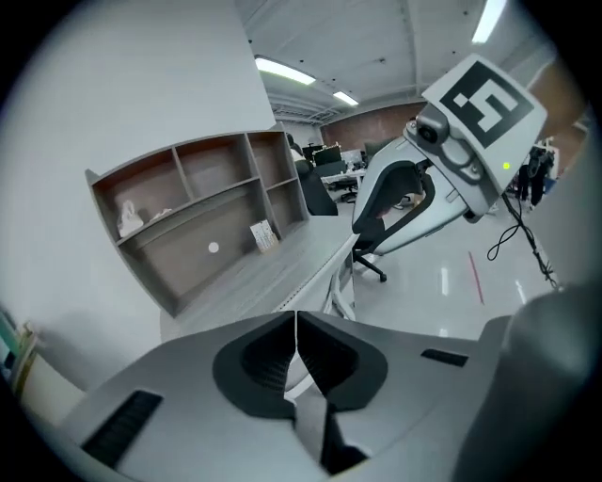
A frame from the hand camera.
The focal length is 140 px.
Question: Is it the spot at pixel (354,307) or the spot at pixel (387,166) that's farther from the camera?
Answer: the spot at pixel (354,307)

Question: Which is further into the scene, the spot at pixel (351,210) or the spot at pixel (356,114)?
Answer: the spot at pixel (356,114)

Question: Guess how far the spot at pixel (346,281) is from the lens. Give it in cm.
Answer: ~83.7cm

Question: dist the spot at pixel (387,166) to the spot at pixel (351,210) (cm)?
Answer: ~302.3cm

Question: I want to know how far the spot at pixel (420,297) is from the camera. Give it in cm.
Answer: ~86.3cm

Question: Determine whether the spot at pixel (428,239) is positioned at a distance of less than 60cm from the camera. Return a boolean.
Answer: false

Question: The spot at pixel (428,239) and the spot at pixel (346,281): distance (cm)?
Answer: ~143.8cm

